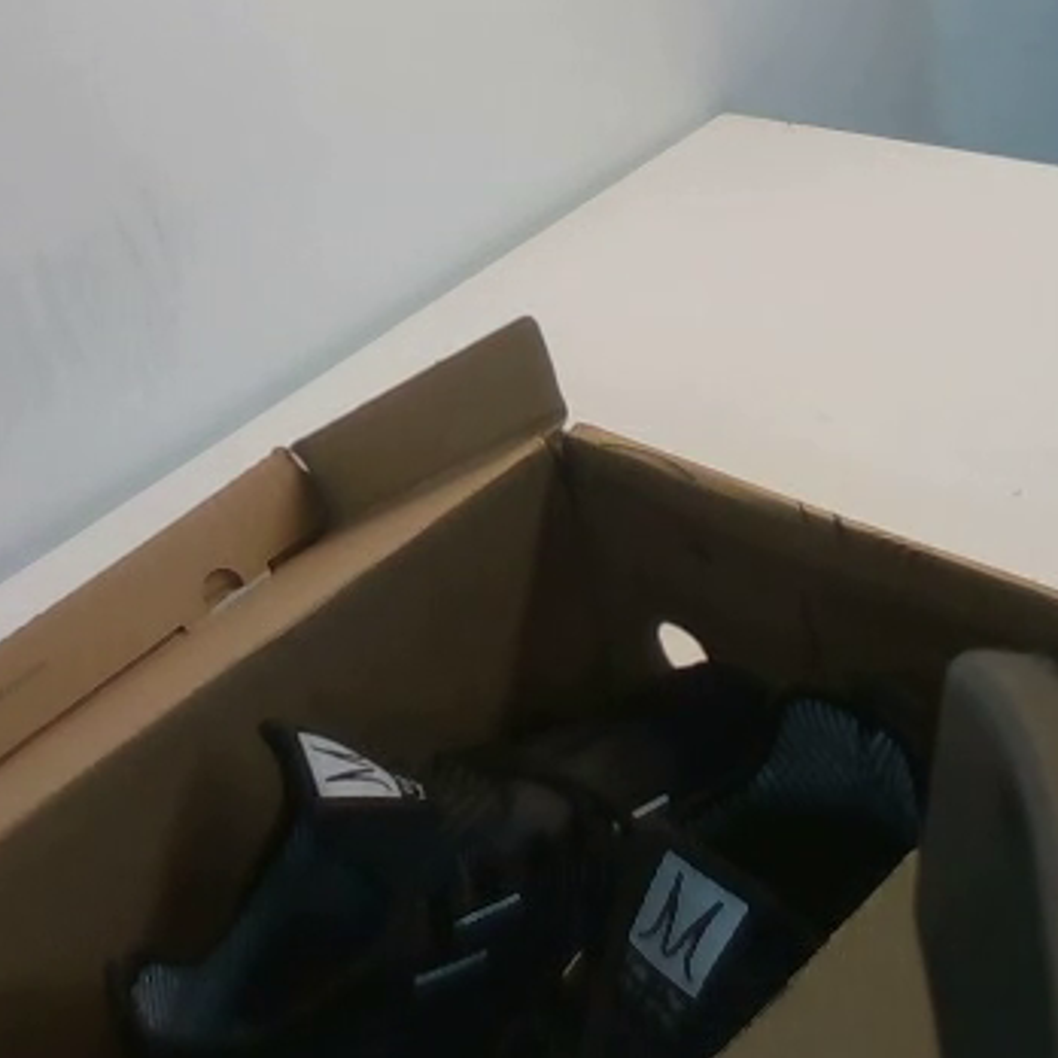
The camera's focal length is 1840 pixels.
Input: How far back from the lens is the box at (457, 573)? Give it in metres. Use a full sentence.
Output: The picture puts the box at (457, 573) at a depth of 0.623 meters.
Input: The white tongue label at (685, 922): how wide? Give it in metres. Use a full sentence.
Output: Measured across, the white tongue label at (685, 922) comes to 0.024 meters.
Input: Tell me the distance from the viewpoint to the white tongue label at (685, 922). Give it in metres. Use a full sentence.
Output: The distance between the lens and the white tongue label at (685, 922) is 0.456 meters.
